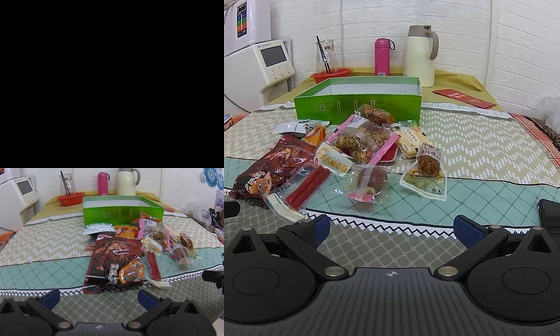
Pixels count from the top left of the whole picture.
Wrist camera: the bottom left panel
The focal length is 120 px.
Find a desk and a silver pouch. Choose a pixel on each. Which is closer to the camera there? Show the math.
Desk: at (35, 244), depth ≈ 31.5 cm
Silver pouch: at (98, 229), depth ≈ 28.4 cm
Comparison: 28.4 < 31.5
Answer: silver pouch
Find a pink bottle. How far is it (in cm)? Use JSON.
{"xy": [103, 184], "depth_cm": 65.4}
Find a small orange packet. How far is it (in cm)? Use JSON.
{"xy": [130, 272], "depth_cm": 18.8}
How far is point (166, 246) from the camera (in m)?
0.26
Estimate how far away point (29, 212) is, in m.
0.67
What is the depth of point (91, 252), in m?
0.27
